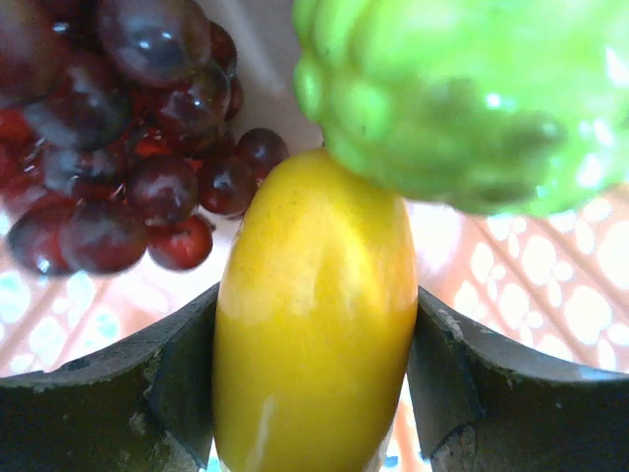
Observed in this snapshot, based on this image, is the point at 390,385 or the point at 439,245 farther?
the point at 439,245

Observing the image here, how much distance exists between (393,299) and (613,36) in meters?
0.064

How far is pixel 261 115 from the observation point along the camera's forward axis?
0.135m

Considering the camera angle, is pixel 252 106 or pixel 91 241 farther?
pixel 252 106

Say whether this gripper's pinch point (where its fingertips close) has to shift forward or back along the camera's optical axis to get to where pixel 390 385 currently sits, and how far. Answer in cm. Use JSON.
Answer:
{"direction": "back", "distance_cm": 5.3}

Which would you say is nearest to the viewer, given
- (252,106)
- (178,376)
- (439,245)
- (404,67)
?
(404,67)

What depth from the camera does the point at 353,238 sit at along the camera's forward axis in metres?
0.088

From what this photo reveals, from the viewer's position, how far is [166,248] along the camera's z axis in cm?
10.6

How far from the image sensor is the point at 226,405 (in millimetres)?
97

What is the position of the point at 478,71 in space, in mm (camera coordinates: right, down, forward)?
(24, -25, 57)

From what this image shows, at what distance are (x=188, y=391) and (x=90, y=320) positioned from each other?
8.2 cm

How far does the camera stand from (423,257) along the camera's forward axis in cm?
18.5

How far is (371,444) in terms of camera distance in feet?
0.312

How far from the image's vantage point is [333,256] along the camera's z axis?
87 mm

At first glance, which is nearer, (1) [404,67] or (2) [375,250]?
(1) [404,67]

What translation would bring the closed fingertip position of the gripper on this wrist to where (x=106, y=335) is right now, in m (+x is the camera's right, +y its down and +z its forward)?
(-0.085, 0.022, 0.007)

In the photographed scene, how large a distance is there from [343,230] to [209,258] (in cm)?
9.7

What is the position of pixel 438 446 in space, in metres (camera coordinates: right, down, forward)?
(0.029, 0.052, 0.093)

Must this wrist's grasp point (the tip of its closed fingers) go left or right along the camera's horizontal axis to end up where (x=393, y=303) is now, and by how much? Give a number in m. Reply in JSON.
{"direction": "right", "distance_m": 0.020}

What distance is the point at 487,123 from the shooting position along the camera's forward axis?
0.060m

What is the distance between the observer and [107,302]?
0.158 m

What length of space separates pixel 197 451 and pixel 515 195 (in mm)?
96

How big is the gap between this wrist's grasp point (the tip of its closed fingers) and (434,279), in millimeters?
75

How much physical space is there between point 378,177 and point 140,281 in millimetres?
136

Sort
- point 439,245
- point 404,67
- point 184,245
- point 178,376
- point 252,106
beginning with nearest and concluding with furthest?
point 404,67
point 178,376
point 184,245
point 252,106
point 439,245

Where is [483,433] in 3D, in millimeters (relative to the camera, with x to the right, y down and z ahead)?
(29, 36, 69)

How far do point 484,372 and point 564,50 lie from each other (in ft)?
0.175
